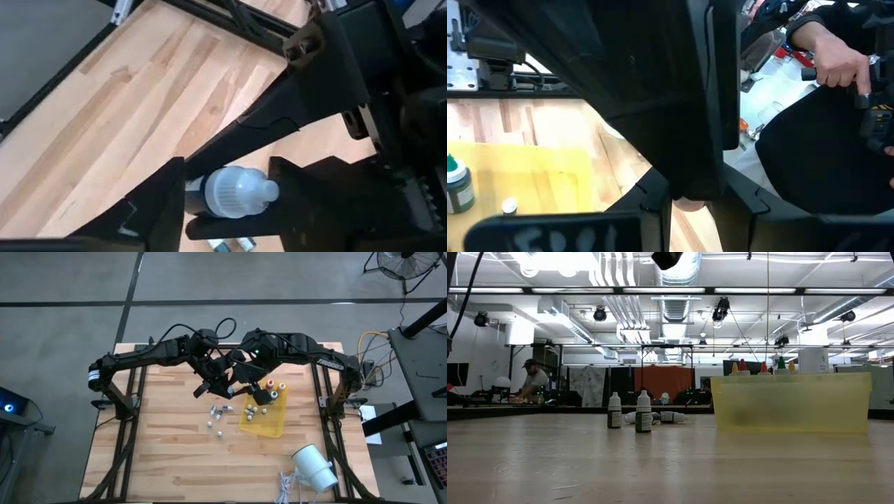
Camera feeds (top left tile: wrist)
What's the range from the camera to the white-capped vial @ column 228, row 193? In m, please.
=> 0.106 m
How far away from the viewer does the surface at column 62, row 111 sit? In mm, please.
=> 500 mm
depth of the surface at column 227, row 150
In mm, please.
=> 115 mm
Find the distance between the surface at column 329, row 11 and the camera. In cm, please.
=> 9.8 cm
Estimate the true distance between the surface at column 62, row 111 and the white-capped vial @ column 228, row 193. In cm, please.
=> 47.7 cm
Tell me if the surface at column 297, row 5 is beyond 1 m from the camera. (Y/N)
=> N
